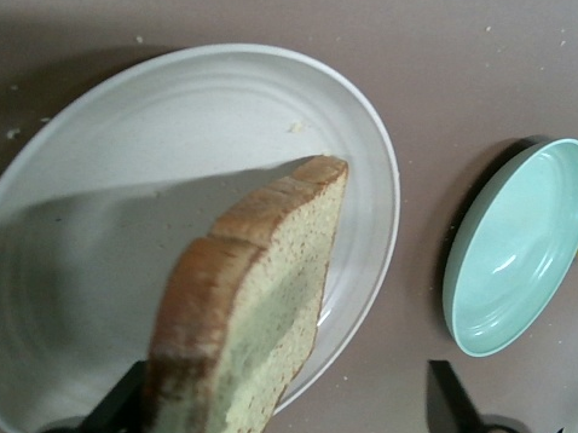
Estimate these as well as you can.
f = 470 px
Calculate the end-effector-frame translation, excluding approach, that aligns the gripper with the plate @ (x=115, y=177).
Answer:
It needs 6.9cm left and 6.8cm up.
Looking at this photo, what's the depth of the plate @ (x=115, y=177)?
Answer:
17.6cm, roughly.
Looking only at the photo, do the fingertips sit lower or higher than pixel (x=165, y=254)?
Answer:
In the photo, the fingertips appear lower than pixel (x=165, y=254).
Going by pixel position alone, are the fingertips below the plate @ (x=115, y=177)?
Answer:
Yes.
